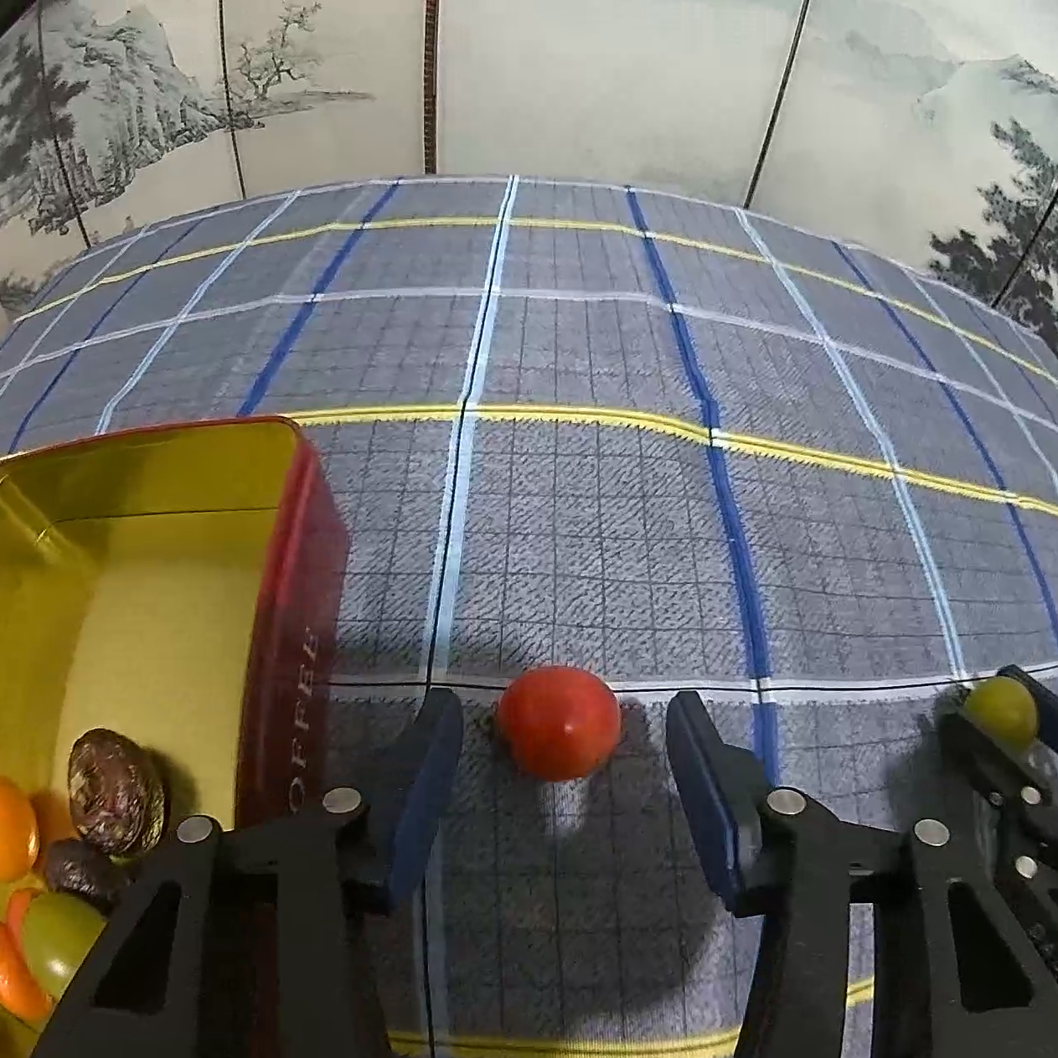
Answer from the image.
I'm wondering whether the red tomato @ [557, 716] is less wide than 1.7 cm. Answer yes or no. no
